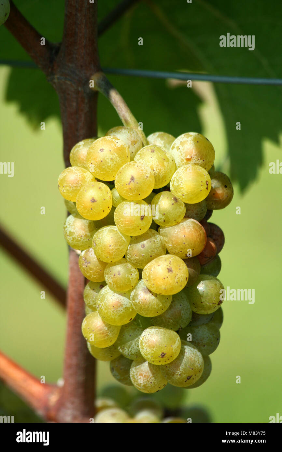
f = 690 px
[request] need width of the green grape @ 184,238
[reply] 1.7 cm
[request] To grasp the bunch of grapes @ 149,253, what opening width is needed?
[reply] 5.4 cm
[request] Would you mind estimating how wide the yellow grape @ 165,274 is?
[reply] 1.7 cm
[request] Could you tell me how long the bunch of grapes @ 149,253 is in the real world?
[reply] 9.8 cm
[request] Where along the depth axis is the yellow grape @ 165,274, counting from the camera?
[reply] 24.6 cm
